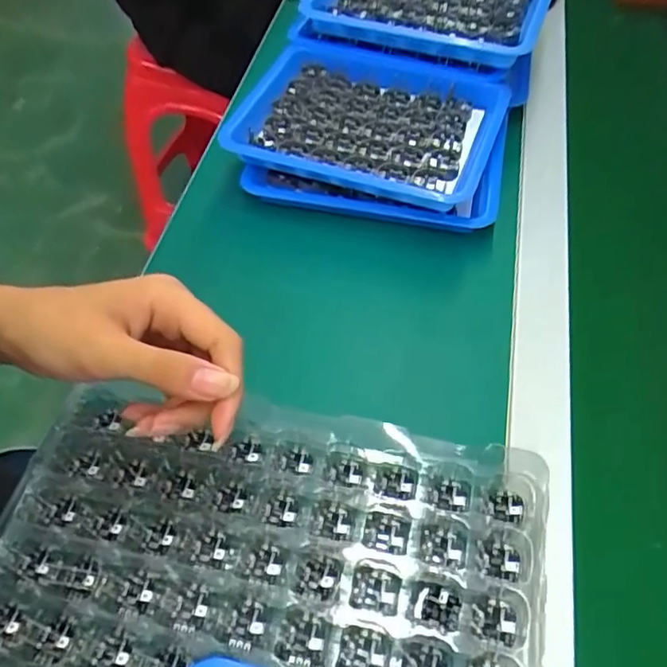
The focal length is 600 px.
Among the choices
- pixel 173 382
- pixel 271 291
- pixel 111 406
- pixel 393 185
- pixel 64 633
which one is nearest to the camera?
pixel 173 382

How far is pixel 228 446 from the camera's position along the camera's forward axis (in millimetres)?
382

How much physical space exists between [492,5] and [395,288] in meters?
0.279

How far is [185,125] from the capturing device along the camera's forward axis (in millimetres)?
1323

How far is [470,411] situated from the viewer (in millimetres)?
648

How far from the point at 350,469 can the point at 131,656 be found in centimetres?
15.5

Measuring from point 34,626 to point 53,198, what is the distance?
1531mm

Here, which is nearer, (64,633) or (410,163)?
(64,633)

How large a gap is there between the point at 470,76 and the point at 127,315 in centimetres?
39.7

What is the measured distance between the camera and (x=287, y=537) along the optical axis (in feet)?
1.133

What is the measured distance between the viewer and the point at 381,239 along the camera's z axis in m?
0.524

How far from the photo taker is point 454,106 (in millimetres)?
523

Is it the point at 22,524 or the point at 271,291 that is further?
the point at 271,291

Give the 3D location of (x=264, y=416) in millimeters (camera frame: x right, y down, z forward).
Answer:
(-43, 52, 373)

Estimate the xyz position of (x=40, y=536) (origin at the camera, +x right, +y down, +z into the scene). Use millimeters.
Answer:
(-169, 116, 346)

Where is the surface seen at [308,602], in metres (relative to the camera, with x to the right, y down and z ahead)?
(-0.013, 0.145, 0.323)

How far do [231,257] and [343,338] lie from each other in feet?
0.473

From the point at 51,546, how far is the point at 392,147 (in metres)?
0.373

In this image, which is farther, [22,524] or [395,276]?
[395,276]

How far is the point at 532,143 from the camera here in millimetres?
600

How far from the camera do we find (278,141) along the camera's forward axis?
52.0cm

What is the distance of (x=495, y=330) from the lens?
576mm

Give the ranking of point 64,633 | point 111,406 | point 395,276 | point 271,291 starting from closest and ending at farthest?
point 64,633, point 111,406, point 395,276, point 271,291
